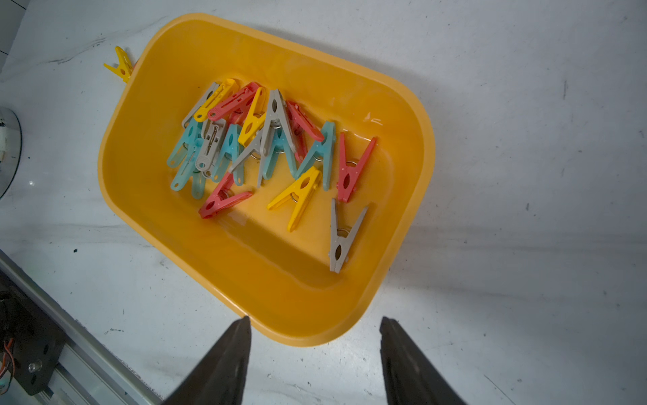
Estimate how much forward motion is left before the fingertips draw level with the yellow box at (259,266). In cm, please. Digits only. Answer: 9.3
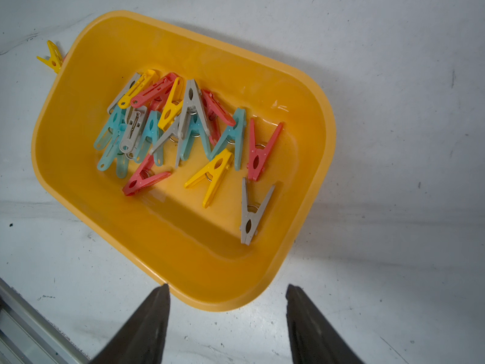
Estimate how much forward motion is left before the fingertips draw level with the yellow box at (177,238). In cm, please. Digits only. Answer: 9.4
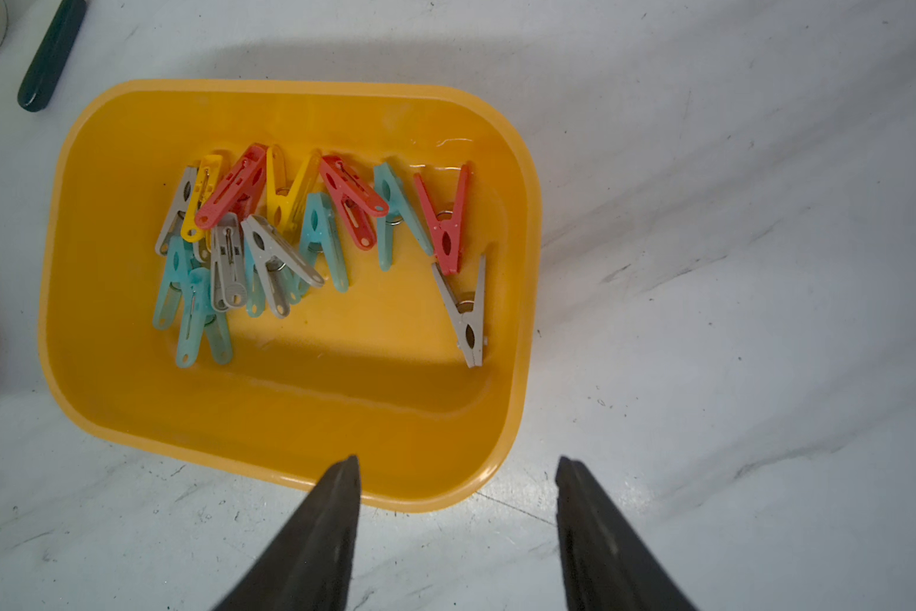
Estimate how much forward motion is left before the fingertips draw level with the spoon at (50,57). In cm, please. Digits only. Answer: 24.1
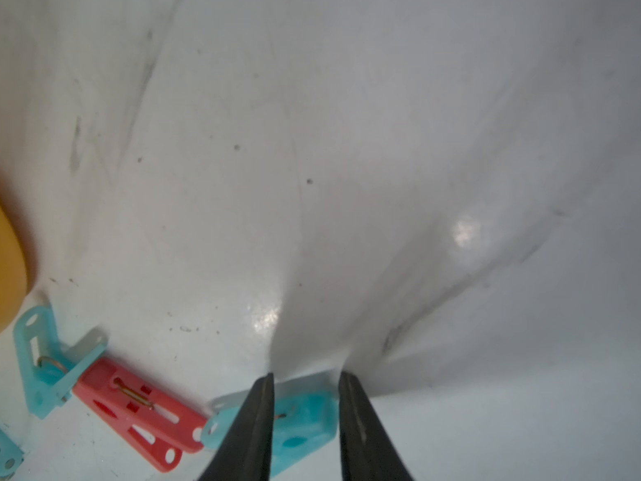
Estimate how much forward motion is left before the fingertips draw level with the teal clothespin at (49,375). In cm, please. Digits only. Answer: 1.5
